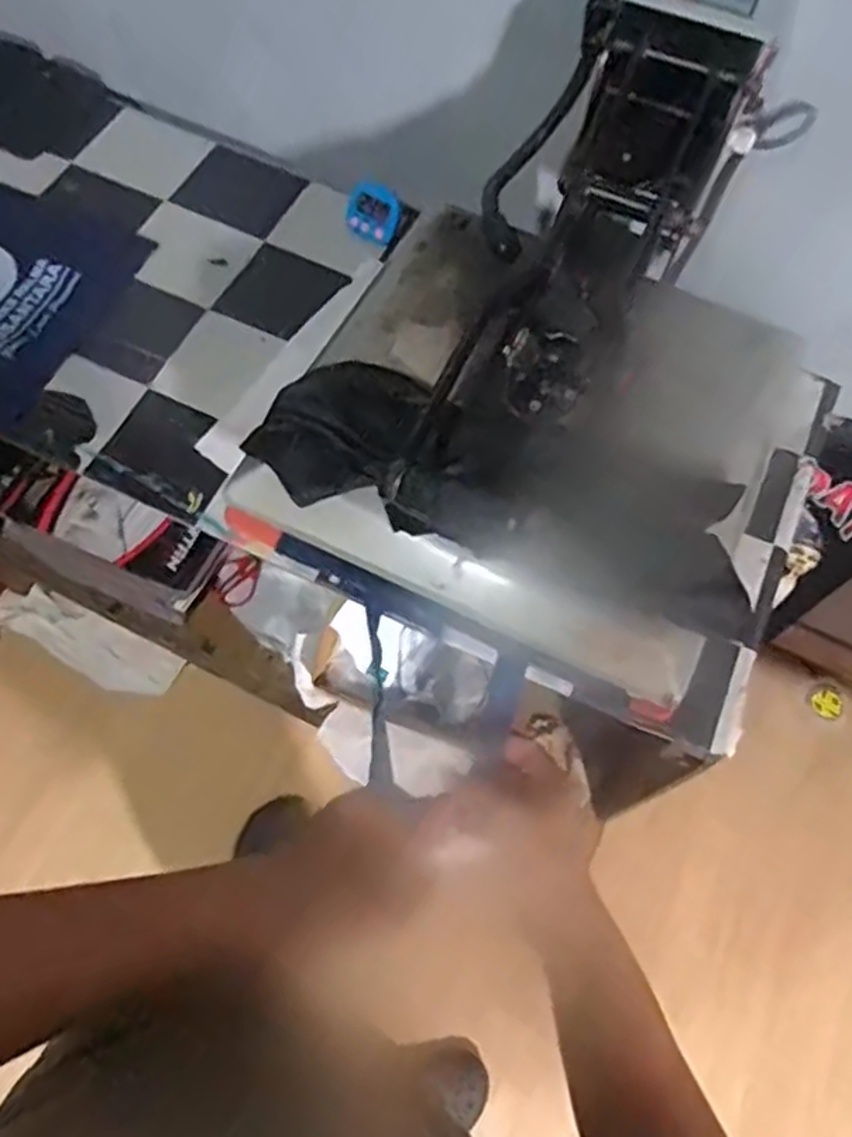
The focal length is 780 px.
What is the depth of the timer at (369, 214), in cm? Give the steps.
Edge pixels: (382, 185), (363, 240)
Physical size ≈ 7.2 cm
Size in the image = sqrt((382 - 363)^2 + (240 - 185)^2) = 58 px
Distance = focal length * physical size / size in the image = 780 * 7.2 / 58 = 96.8 cm
